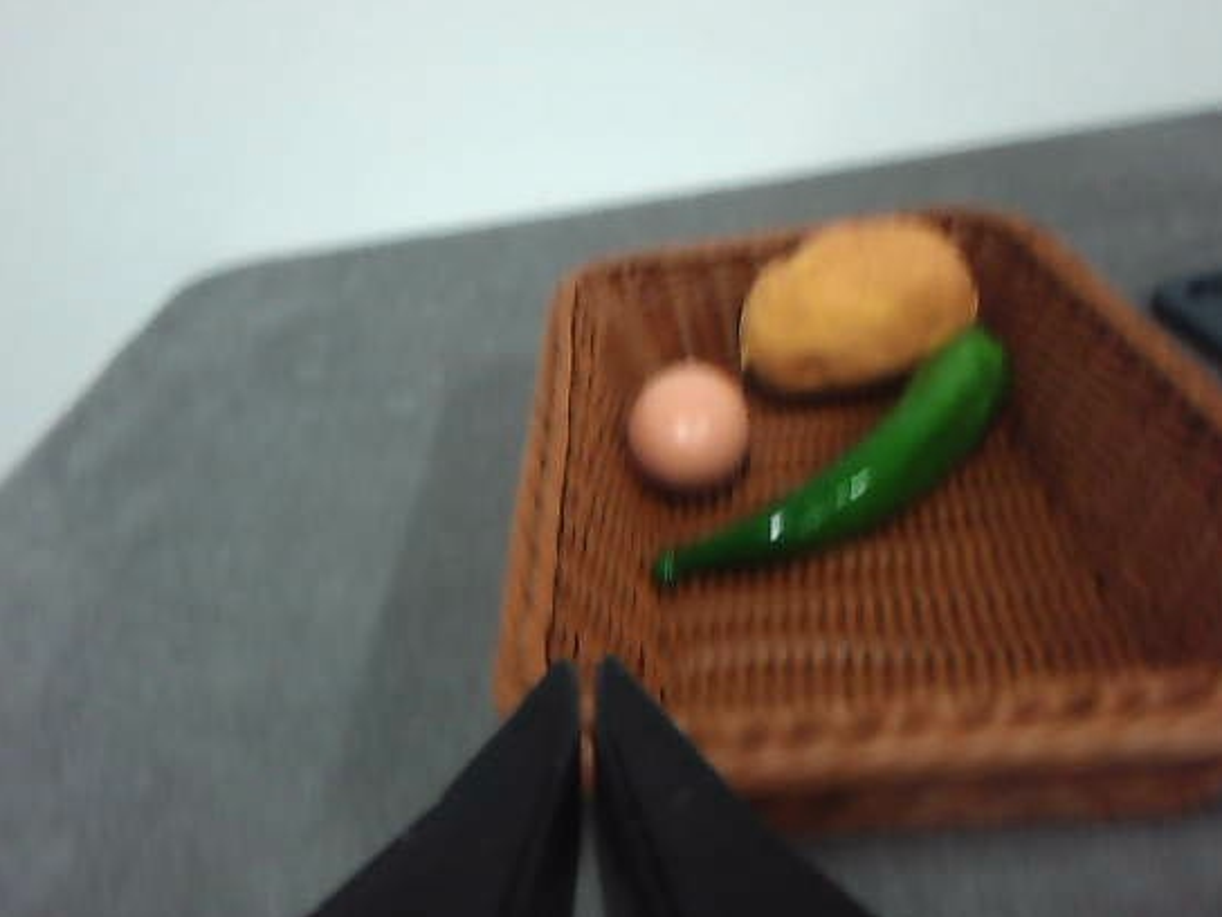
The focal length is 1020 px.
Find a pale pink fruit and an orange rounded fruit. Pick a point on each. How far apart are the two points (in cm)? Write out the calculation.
Pale pink fruit: at (688, 428), depth ~ 34.7 cm
Orange rounded fruit: at (856, 302), depth ~ 37.1 cm
Gap in the image plane ~ 7.9 cm
Depth gap = 37.1 - 34.7 = 2.4 cm
Straight-line distance = sqrt(gap in the image plane**2 + depth gap**2) = sqrt(7.9**2 + 2.4**2) = 8.3 cm
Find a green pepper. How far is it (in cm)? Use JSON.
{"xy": [863, 473], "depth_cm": 32.5}
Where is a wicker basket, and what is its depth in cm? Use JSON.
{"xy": [931, 580], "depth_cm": 31.5}
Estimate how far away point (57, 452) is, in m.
0.51
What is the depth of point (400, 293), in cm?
63.7
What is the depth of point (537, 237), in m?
0.69
